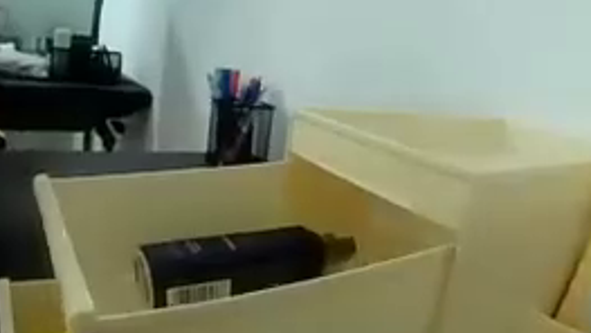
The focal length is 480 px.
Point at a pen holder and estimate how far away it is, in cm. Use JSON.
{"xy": [239, 140], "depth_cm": 63.9}
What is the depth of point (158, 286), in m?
0.172
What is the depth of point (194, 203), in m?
0.238
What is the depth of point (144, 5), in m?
1.416
